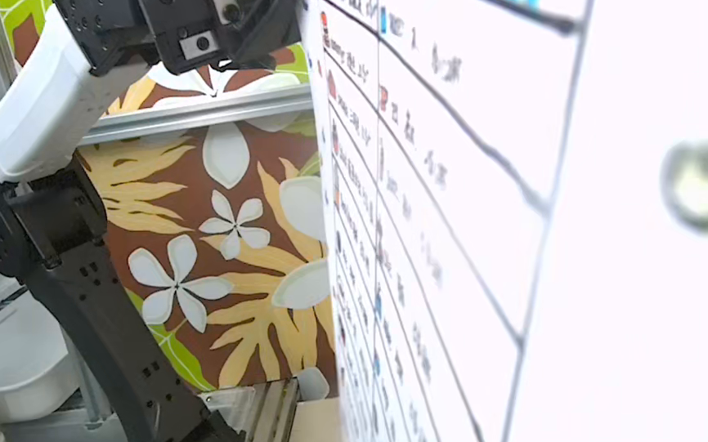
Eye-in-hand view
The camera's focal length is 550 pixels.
1. Which is at a greater distance from the camera, point column 190, row 2 or point column 253, row 302? Answer in a sentence.
I'd go with point column 253, row 302.
2. Estimate the distance between the camera and point column 82, row 379. Tell me briefly.
Looks like 82.9 centimetres.
3. Now determine: point column 147, row 340 or point column 55, row 367, which is farther from the camera? Answer in a sentence.
The farther one is point column 55, row 367.
4. 100 centimetres: is point column 226, row 131 farther than that from the camera?
nope
5. So how far away from us is point column 249, row 236 in this picture? Tell me briefly.
Looks like 78.7 centimetres.
6. Give the 3D distance separating point column 249, row 236 and point column 226, row 131. Answer in a sentence.
It comes to 14.3 centimetres.
